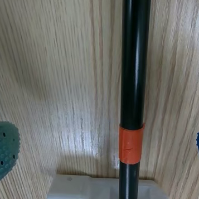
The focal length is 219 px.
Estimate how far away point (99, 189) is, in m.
0.154
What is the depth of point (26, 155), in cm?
15.5
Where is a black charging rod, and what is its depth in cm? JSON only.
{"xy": [133, 76], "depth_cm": 9.7}
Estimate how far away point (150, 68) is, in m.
0.119
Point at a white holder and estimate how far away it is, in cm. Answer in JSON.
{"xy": [72, 196], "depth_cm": 14.2}
